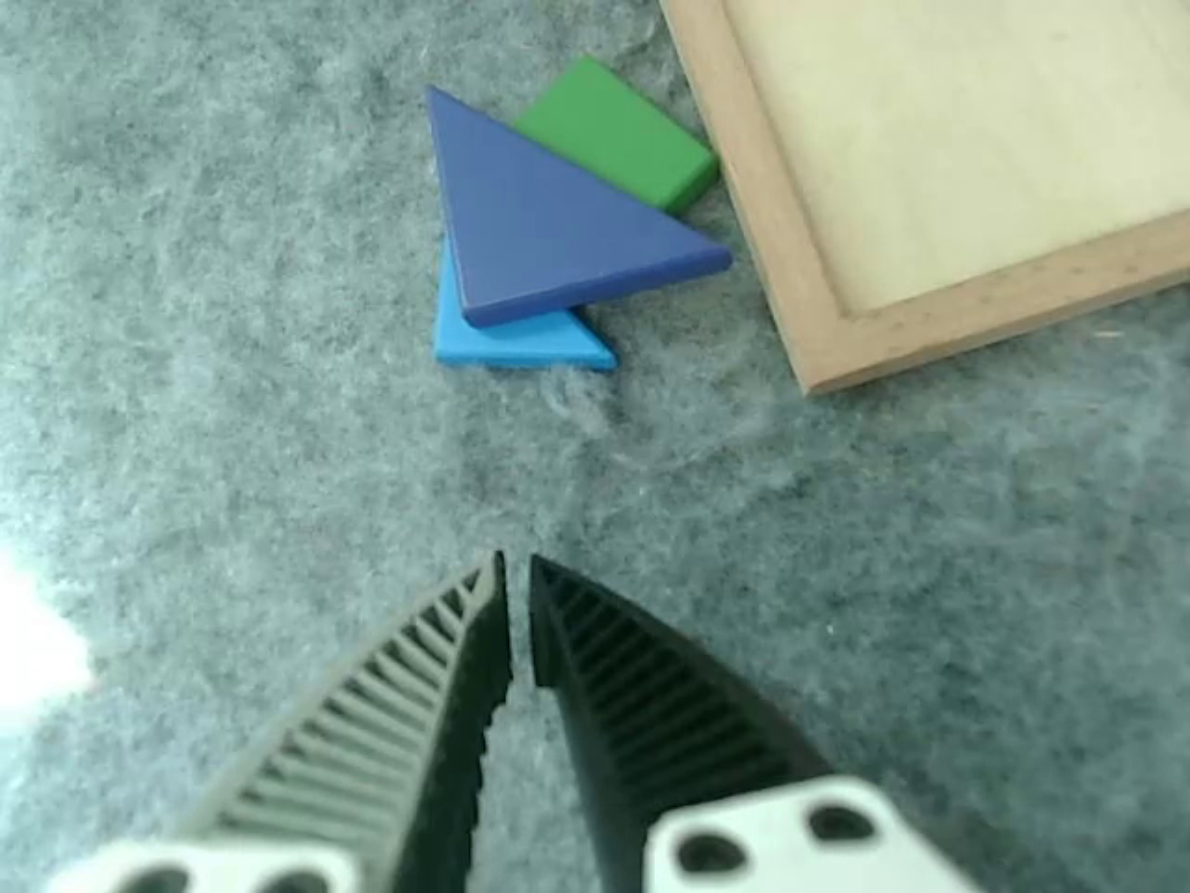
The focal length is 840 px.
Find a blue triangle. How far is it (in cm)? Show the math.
Position in the image: (547, 237)
Edges: (500, 322), (583, 171)
Size in the image = √((583 - 500)² + (322 - 171)²) = 172 px
True size ≈ 2.9 cm
Depth = focal length · true size / size in the image = 840 · 2.9 / 172 = 14.2 cm
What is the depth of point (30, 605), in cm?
16.7
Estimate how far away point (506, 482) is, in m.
0.16
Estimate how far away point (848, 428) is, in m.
0.14
